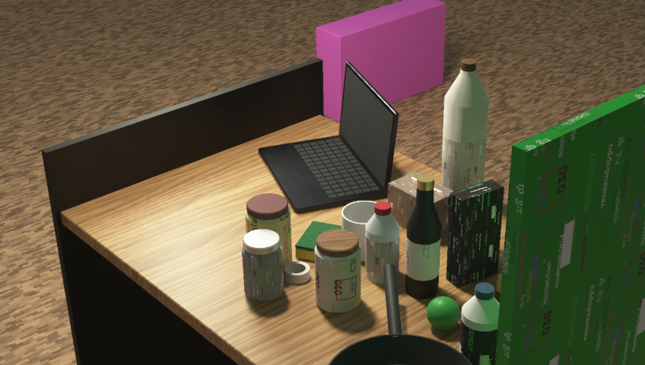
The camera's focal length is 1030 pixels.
- farther one between the jar at (262, 265) and the laptop at (341, 155): laptop
- camera-to-bottle at (423, 243) distance (metres): 1.8
